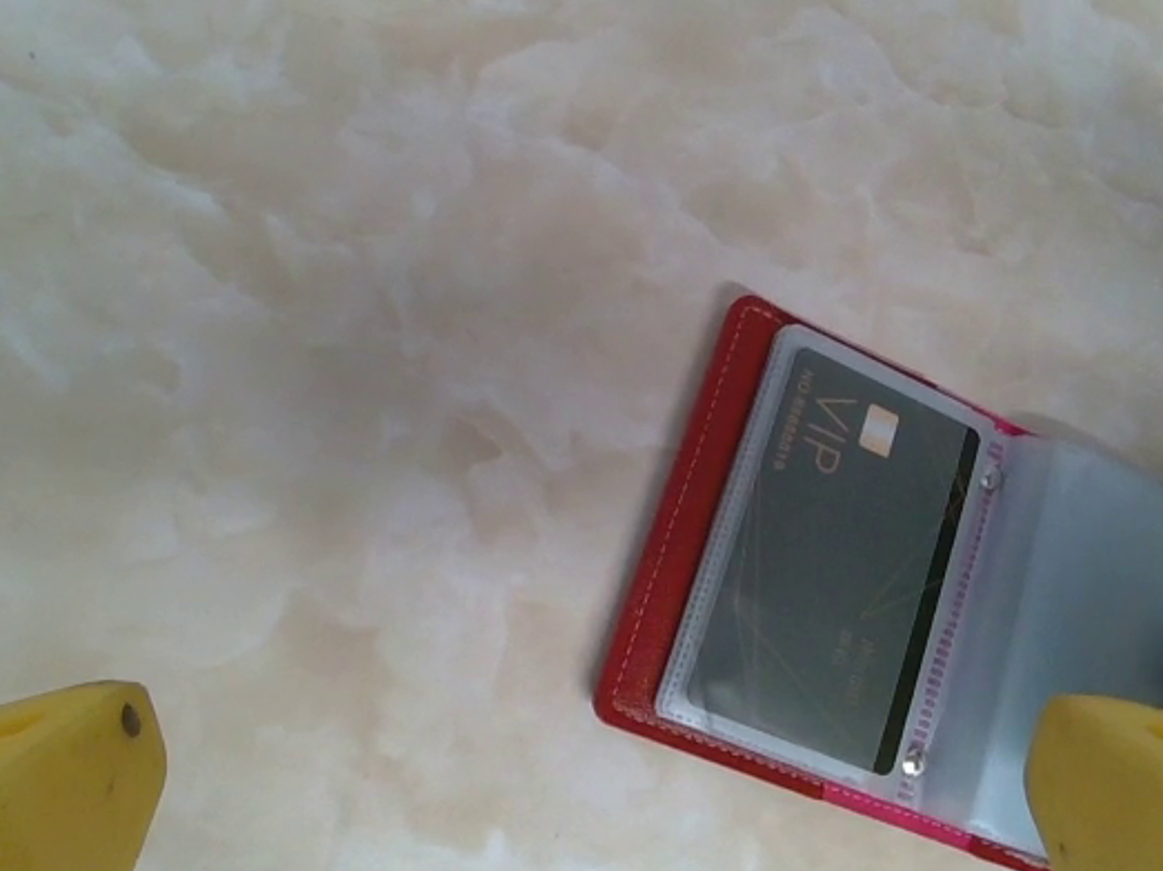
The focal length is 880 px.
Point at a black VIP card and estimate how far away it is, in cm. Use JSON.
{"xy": [837, 563], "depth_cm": 20.0}
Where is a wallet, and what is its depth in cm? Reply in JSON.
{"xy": [881, 567], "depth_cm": 20.3}
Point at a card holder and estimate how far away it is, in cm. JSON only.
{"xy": [1099, 583], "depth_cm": 21.3}
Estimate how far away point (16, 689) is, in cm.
16.8
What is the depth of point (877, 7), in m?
0.24
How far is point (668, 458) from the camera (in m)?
0.21
